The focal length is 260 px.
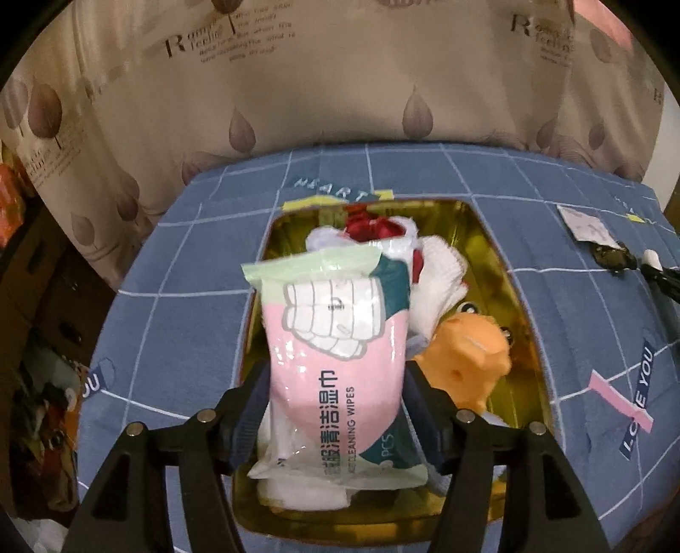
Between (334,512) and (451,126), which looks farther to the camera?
(451,126)

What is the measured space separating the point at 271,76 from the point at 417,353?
39.6 centimetres

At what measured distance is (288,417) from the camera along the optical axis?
10.2 centimetres

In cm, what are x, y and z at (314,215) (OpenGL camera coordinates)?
(-1.9, 6.8, -22.2)

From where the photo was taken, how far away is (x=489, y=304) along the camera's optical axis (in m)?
0.178

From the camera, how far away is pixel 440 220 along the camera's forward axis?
21.6cm

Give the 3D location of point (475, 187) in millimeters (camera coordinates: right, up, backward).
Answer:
(183, 137, -286)

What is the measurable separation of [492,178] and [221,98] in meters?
0.429

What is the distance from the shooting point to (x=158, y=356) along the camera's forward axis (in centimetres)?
20.7

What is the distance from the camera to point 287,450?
0.097 m

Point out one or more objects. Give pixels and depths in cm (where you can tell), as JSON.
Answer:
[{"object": "gold tray", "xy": [497, 266], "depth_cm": 16.0}, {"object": "sachet", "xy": [587, 226]}, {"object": "orange plush toy", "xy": [468, 357], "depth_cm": 11.1}, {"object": "sock", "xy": [612, 255]}]

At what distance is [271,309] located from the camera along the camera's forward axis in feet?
0.377

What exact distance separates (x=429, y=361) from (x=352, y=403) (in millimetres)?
49

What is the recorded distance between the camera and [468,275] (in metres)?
0.206

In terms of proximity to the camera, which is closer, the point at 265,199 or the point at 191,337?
the point at 191,337

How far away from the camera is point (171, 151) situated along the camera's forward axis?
36.5 cm

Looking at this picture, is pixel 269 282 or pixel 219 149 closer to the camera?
pixel 269 282

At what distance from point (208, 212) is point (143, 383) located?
9.64 inches
